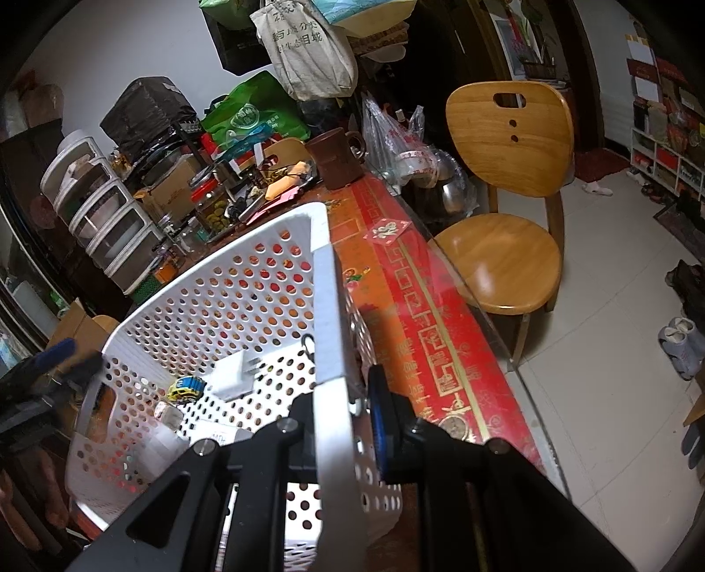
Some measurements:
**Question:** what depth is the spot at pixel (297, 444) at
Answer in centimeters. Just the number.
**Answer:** 7.6

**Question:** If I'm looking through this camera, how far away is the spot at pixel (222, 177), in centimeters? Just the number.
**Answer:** 67.2

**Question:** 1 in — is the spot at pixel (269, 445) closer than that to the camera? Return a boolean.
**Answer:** false

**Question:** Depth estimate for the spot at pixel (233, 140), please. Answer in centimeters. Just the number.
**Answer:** 102.3

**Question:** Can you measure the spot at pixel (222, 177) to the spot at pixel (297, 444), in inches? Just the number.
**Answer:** 31.8

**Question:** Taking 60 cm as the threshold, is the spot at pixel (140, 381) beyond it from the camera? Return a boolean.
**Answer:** false

